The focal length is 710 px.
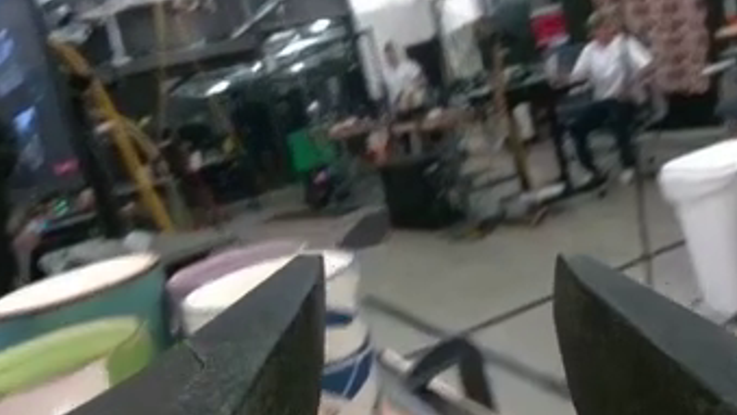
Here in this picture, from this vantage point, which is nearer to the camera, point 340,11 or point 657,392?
point 657,392

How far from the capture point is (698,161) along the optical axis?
8.724ft

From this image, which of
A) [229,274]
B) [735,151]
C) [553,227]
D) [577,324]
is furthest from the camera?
[553,227]

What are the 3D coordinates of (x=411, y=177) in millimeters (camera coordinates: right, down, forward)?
(316, -226, 5060)

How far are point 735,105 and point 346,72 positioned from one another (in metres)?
2.836

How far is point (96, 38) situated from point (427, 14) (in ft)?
8.430

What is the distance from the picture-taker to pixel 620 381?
0.083 m

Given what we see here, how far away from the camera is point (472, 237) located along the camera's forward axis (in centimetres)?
458.2

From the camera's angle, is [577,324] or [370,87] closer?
[577,324]

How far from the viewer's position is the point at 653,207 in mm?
4190

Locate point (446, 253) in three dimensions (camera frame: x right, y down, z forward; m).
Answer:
(0.489, 0.277, 4.395)

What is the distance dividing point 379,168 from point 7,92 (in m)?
4.079

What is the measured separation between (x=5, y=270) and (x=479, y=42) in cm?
470.4

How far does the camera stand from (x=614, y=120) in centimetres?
457.5

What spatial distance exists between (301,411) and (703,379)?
0.047 m

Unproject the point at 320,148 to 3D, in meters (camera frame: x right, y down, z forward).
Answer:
(-0.371, -0.468, 5.509)

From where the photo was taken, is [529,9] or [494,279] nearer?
[494,279]

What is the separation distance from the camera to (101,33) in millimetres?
5389

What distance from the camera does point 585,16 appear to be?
4.901 metres

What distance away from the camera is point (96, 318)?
0.370 metres

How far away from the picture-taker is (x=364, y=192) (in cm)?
548.9

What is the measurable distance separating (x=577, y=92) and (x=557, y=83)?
14.3 cm

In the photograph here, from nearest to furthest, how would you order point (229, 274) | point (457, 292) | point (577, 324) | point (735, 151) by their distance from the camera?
point (577, 324), point (229, 274), point (735, 151), point (457, 292)
